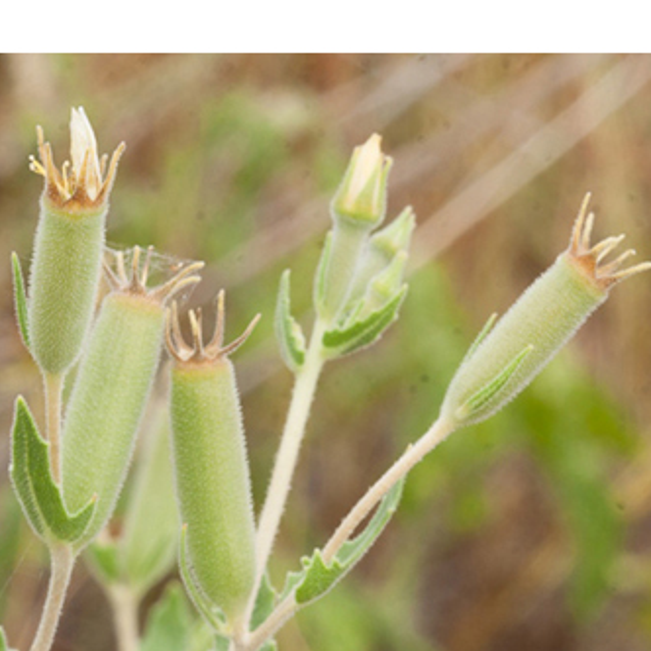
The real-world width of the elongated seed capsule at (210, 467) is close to 0.3 in.
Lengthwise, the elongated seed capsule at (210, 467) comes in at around 1.2 in.
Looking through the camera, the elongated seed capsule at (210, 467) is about 7.4 in away.
